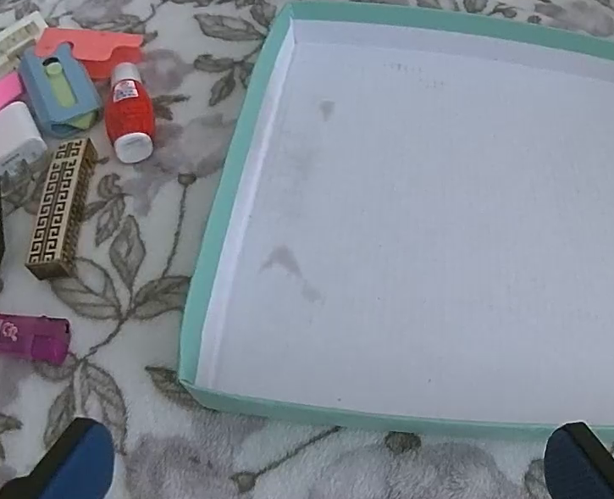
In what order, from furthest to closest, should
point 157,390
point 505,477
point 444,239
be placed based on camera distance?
point 444,239, point 157,390, point 505,477

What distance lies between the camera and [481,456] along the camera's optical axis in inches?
7.11

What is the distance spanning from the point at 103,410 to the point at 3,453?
0.179ft

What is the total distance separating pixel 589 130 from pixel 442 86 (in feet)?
0.294

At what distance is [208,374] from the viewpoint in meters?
0.203

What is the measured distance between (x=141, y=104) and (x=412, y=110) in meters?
0.149

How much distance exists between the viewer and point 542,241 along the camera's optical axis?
0.740 ft

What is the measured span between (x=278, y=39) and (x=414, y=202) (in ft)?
0.403

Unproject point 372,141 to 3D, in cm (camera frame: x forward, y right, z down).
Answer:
(26.2, 3.3, -5.6)

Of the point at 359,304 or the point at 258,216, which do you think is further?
the point at 258,216

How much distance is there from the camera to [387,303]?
21.5 centimetres

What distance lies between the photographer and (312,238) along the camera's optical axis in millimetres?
233

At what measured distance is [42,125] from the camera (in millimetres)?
272

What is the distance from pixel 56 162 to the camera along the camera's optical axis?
0.255m

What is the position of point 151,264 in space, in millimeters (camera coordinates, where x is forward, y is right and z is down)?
(235, -72, 7)

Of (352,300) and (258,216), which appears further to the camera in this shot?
(258,216)

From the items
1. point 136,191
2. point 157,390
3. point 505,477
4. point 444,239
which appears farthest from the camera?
point 136,191

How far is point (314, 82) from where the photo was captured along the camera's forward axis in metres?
0.288

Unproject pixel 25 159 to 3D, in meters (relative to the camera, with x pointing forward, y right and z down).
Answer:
(0.260, -0.158, -0.052)

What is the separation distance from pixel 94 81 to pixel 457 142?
0.750 feet

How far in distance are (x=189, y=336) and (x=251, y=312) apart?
4.0cm

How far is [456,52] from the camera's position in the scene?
0.294 meters

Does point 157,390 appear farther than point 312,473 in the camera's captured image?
Yes
